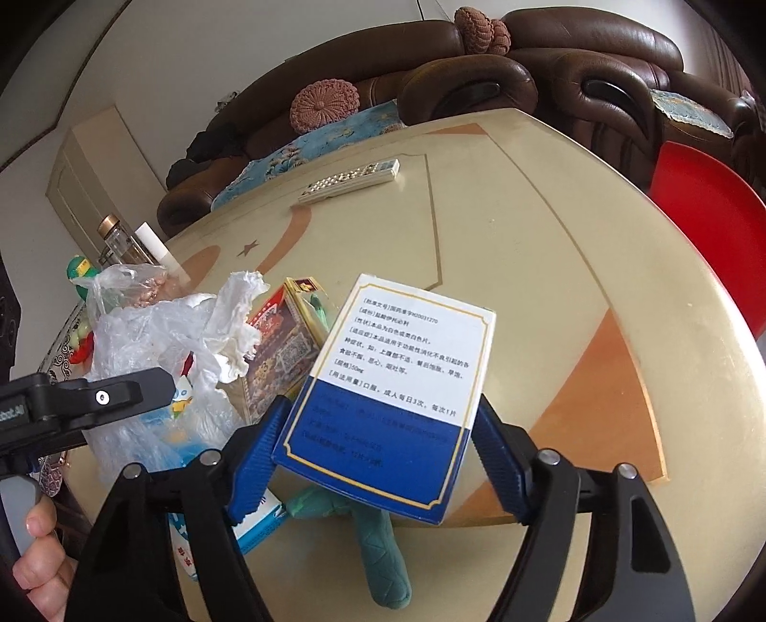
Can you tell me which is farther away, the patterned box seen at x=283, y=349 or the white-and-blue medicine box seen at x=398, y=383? Farther: the patterned box
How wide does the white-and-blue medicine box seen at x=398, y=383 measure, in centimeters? Somewhere near 5.7 cm.
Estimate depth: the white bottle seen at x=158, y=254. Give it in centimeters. I'd say 63.1 cm.
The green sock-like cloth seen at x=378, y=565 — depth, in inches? It's about 3.2 in away.
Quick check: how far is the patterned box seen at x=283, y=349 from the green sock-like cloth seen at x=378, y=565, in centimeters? 11.2 cm
